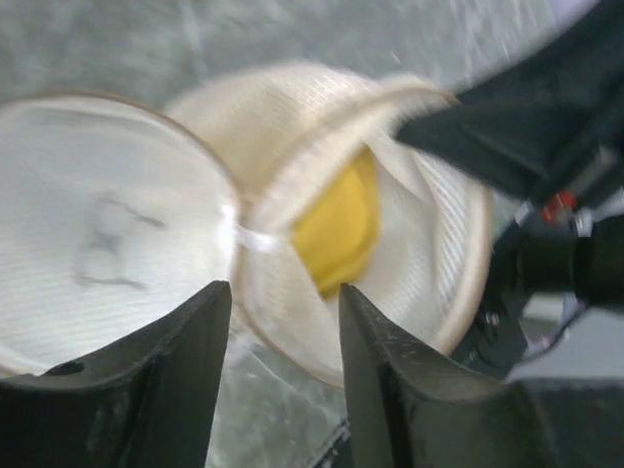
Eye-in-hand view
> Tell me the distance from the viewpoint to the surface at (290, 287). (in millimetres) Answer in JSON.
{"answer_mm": 254}
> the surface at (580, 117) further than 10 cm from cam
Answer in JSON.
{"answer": true}
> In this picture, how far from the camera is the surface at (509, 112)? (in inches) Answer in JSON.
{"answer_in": 8.1}
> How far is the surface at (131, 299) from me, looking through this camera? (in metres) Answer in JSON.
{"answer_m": 0.248}
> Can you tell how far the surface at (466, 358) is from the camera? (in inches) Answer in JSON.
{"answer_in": 16.9}
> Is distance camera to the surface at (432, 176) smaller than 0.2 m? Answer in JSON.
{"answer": false}
